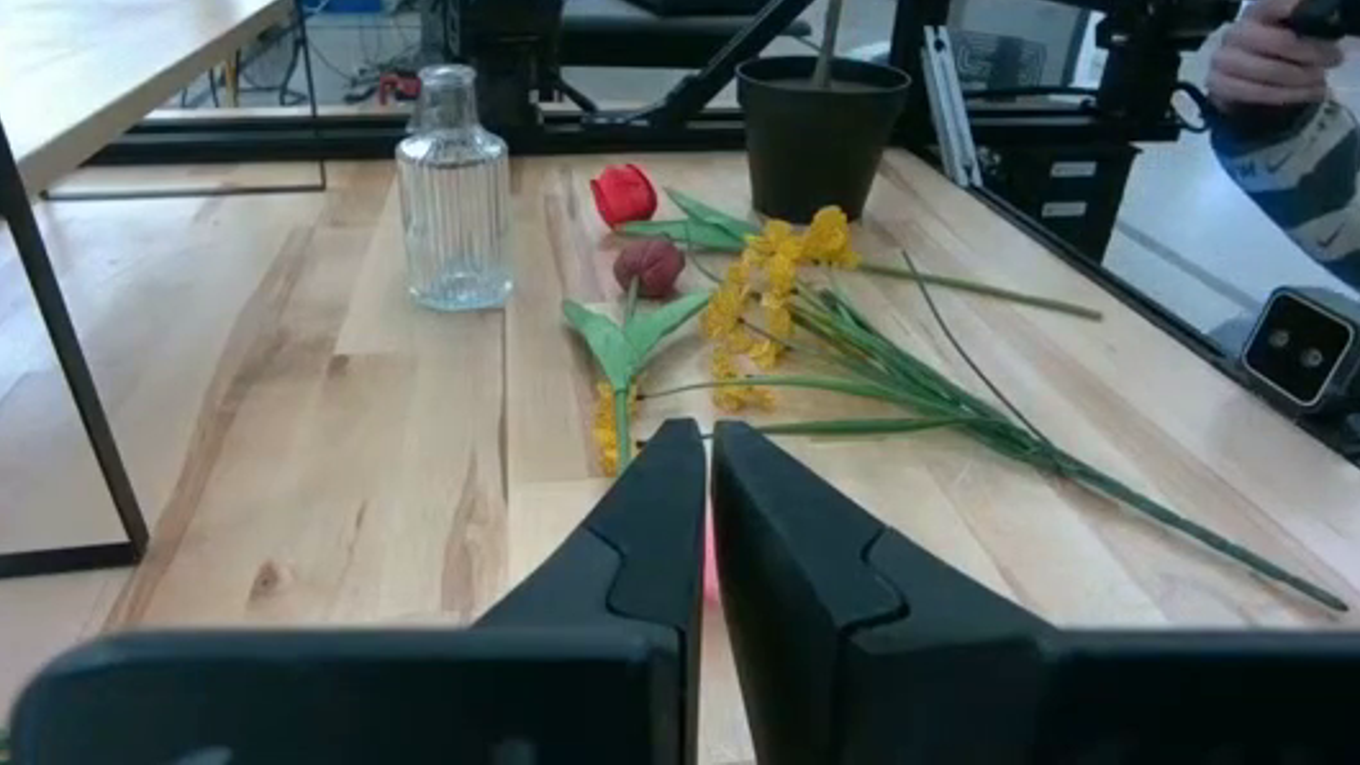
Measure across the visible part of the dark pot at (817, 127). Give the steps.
Physical span: about 10.6 cm
Edges: (748, 139), (889, 139)
Apparent span = 889 - 748 = 141 px
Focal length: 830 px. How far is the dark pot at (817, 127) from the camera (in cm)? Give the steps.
Distance = focal length * physical span / apparent span = 830 * 10.6 / 141 = 62.4 cm
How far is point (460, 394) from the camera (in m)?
0.434
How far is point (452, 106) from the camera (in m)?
0.458
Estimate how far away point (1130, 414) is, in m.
0.433
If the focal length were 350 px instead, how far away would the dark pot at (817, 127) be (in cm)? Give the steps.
Distance = focal length * physical span / apparent span = 350 * 10.6 / 141 = 26.3 cm
